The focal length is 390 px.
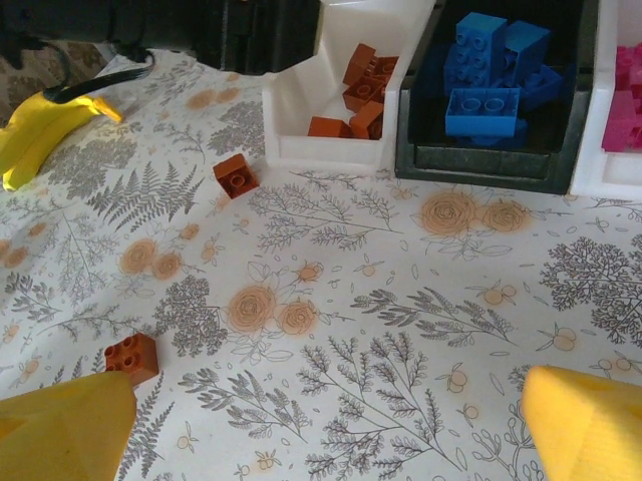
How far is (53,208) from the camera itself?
1.549 feet

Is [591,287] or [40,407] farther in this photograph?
[591,287]

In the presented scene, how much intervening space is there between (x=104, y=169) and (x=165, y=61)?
230mm

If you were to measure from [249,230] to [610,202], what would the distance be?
0.935 feet

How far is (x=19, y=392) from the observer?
13.08 inches

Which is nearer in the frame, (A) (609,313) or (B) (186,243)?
(A) (609,313)

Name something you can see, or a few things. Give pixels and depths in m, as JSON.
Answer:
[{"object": "black square tray", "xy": [482, 165], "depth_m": 0.279}, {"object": "floral tabletop", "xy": [401, 331], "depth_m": 0.268}]

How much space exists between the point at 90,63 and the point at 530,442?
866mm

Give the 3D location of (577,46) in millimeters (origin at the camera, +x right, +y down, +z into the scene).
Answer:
(170, -130, 259)

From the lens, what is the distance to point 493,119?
27.5cm

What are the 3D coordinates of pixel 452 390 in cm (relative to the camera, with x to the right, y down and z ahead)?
(7.9, 9.2, 23.8)

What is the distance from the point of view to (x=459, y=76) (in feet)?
1.06

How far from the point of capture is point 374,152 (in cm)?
31.0

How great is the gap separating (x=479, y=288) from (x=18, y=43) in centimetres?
30.4

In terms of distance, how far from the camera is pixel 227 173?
1.194 ft

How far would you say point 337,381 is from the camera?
262 mm

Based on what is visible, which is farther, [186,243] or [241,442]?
[186,243]

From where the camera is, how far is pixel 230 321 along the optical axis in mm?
312
